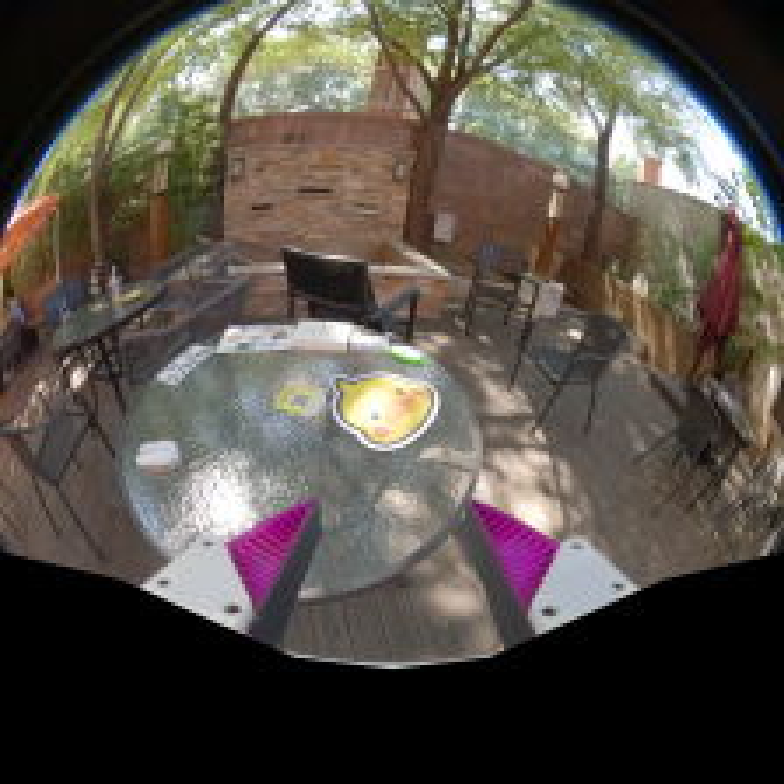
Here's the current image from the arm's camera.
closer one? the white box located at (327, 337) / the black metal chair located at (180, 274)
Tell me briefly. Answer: Closer: the white box
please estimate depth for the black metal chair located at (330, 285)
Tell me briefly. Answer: I'd estimate 50 in.
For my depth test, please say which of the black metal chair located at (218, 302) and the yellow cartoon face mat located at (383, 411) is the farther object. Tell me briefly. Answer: The black metal chair is the farther one.
